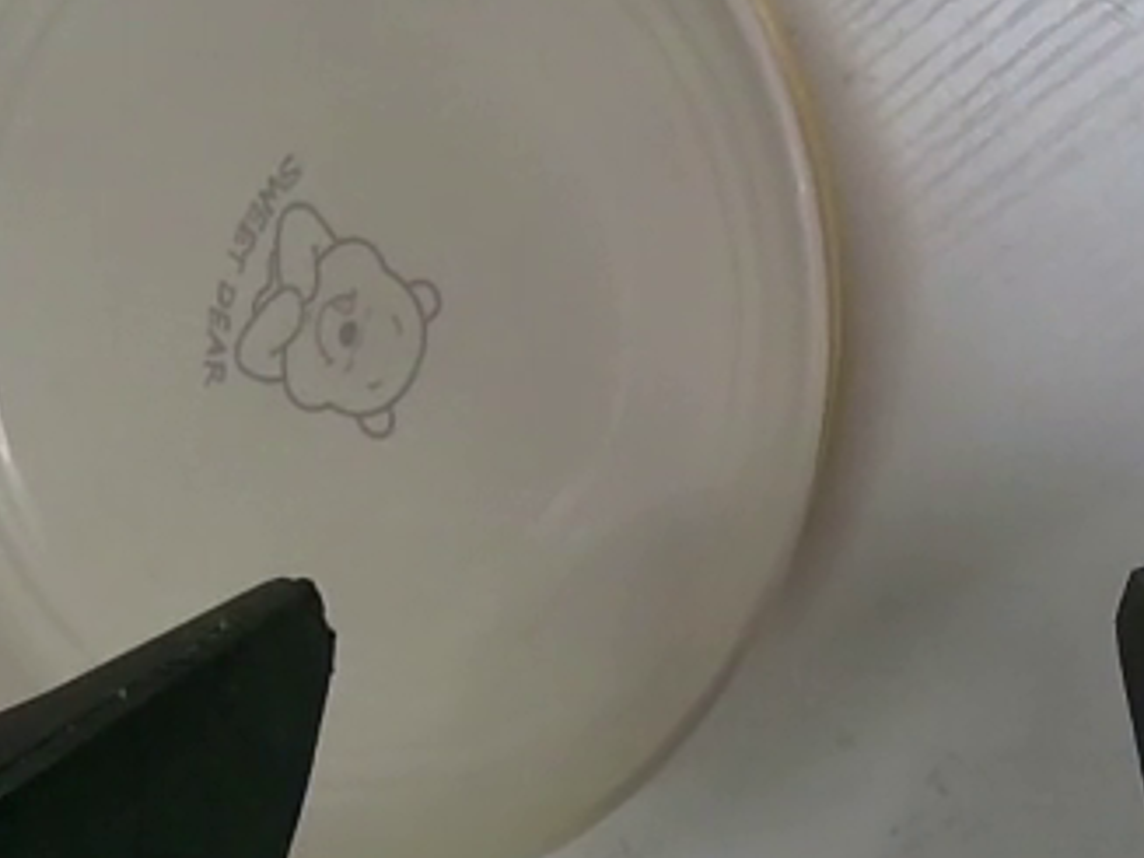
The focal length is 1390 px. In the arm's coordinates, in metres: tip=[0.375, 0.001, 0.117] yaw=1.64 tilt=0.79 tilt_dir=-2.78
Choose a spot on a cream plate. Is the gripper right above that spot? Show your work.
Cream plate: pixel (306, 274)
Going straight down, the gripper lands at: (883, 476)
Gap right in the picture ≈ -0.094 m
Gap up in the picture ≈ 0.035 m
Picture right, in the arm's axes = (cos(yaw), sin(yaw)) = (cos(1.64), sin(1.64)) = (-0.069, 0.998)
Picture up, in the arm's axes = (-sin(yaw), cos(yaw)) = (-0.998, -0.069)
Move = gap right × picture right + gap up × picture up = -0.094 × (-0.069, 0.998) + 0.035 × (-0.998, -0.069) = (-0.028, -0.096) m
New position = tip + move = (0.375, 0.001) + (-0.028, -0.096) = (0.347, -0.095) m
Distance to move = √((-0.028)² + (-0.096)²) = 0.100 m
Lined up (within 0.02 m)? 0.100 ≥ 0.02, so no
